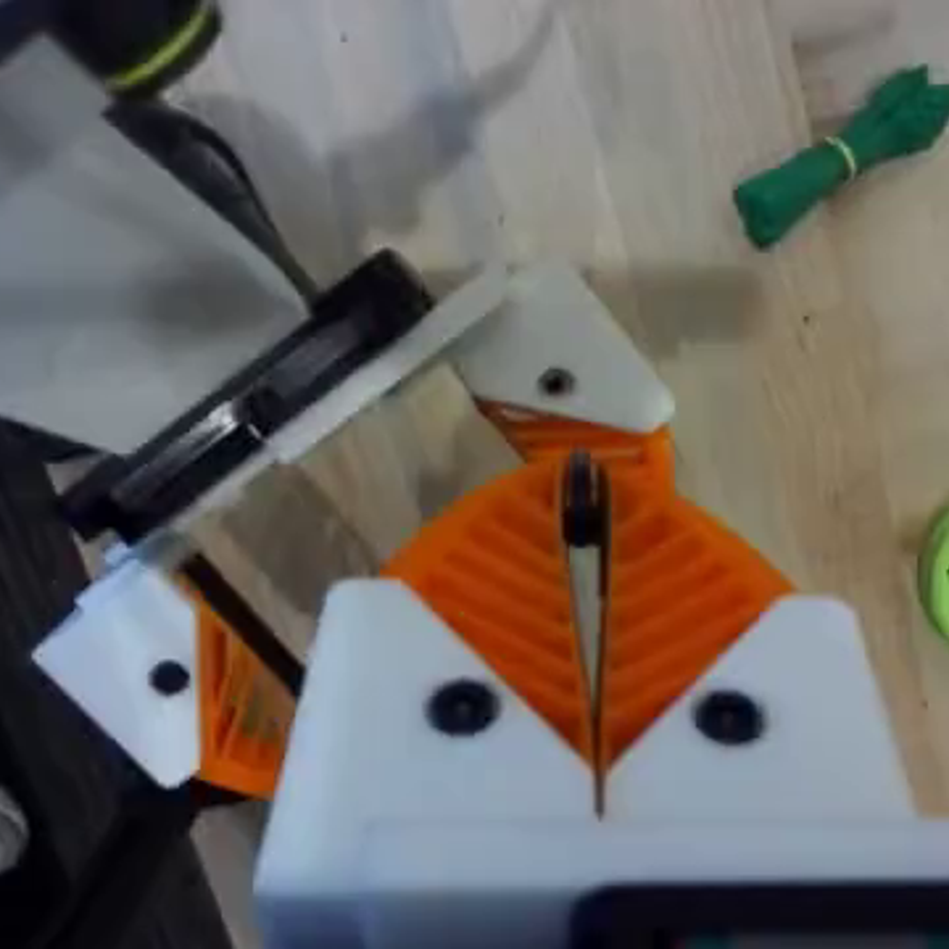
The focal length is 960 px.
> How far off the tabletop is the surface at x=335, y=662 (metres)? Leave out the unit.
0.316
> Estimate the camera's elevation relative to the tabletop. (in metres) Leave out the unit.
0.427
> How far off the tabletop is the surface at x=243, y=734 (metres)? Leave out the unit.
0.168
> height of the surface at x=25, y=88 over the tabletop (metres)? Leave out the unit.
0.286
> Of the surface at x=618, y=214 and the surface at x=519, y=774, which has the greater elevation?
surface at x=519, y=774
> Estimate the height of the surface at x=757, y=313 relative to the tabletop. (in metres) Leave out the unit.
0.000
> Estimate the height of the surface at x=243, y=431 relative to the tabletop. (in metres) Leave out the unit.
0.191
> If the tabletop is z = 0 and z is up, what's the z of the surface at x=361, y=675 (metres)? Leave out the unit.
0.318
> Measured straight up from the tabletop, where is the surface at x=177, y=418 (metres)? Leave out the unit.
0.198
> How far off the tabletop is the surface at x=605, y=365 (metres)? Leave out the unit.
0.180
